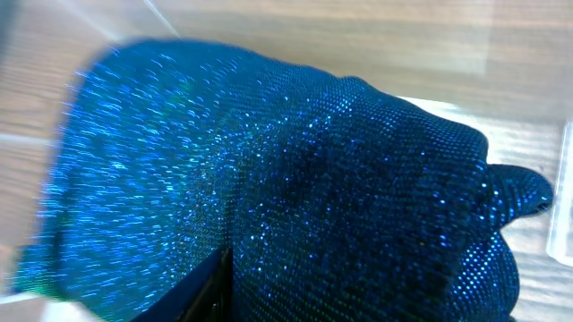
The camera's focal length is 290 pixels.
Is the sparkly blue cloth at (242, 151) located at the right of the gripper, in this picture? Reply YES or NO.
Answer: NO
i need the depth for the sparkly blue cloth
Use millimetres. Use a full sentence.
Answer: The sparkly blue cloth lies at roughly 114 millimeters from the camera.
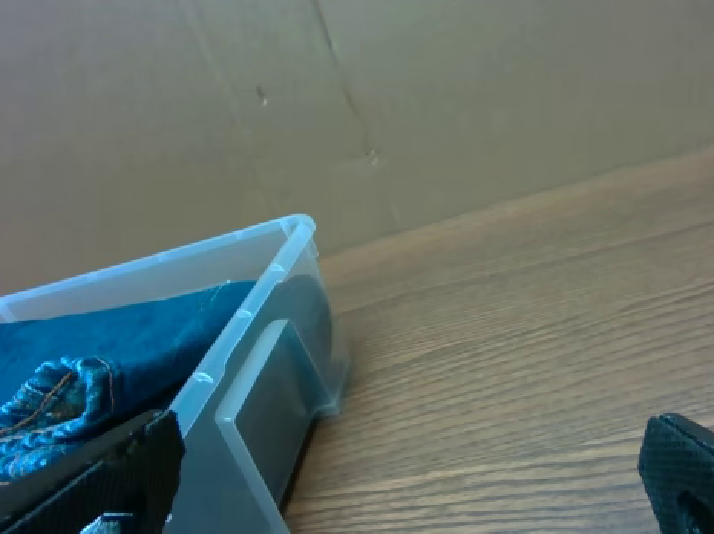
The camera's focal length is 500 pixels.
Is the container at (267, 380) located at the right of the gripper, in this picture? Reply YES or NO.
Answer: NO
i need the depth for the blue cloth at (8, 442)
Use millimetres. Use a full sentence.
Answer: The blue cloth lies at roughly 232 millimeters from the camera.
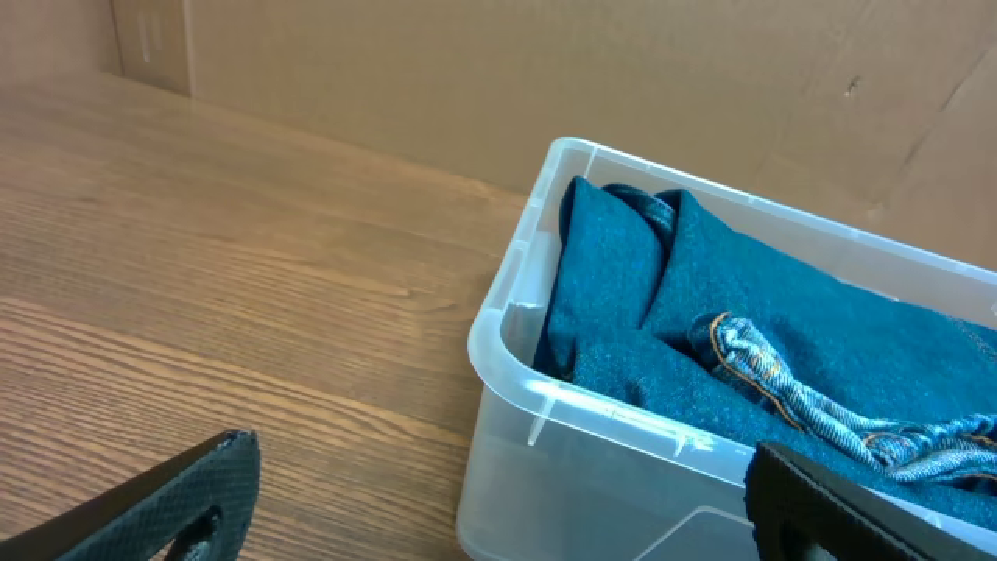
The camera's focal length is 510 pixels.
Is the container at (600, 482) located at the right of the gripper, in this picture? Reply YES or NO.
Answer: YES
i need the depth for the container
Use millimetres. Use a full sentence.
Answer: The container lies at roughly 184 millimeters from the camera.
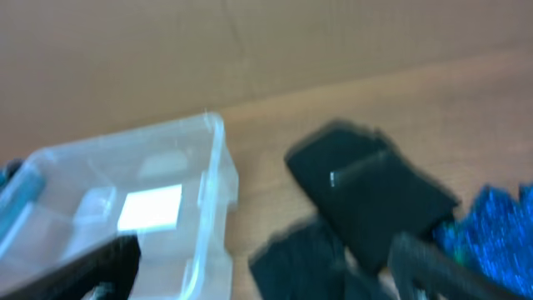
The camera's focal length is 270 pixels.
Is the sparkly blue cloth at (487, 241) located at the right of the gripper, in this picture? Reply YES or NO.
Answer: YES
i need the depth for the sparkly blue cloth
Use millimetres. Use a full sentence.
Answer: The sparkly blue cloth lies at roughly 299 millimeters from the camera.
